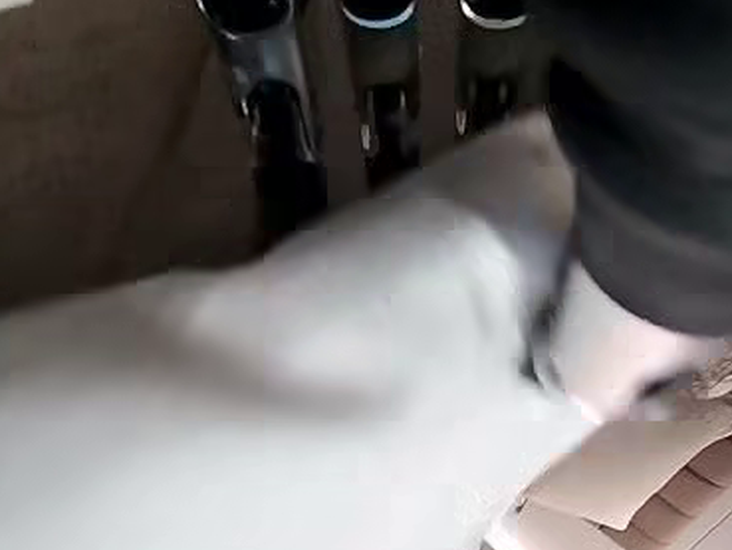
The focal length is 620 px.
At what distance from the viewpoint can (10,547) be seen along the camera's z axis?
106 mm

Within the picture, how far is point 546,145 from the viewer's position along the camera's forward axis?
4.90 inches

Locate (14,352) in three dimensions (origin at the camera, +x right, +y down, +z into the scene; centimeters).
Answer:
(-6.6, 1.5, 12.2)

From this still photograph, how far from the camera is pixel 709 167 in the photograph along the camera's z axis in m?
0.078

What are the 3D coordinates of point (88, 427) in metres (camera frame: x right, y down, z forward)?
(-0.050, 0.028, 0.116)

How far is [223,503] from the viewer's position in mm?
119

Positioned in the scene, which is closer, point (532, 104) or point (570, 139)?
point (570, 139)

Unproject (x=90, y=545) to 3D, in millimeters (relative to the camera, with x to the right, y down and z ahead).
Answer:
(-48, 47, 111)

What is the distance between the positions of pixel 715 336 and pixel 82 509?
11.6 cm

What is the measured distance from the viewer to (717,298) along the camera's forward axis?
0.098 m

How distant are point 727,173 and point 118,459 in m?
0.108

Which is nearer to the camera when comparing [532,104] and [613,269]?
[613,269]

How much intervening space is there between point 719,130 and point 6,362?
0.405 feet

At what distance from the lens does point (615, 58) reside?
7.3 cm

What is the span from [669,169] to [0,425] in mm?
116

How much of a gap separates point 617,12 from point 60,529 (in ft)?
0.381

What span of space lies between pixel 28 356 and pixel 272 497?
2.09 inches

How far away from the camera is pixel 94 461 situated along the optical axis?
114 mm

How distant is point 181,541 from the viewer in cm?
11.7

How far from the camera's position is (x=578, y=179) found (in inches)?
3.77
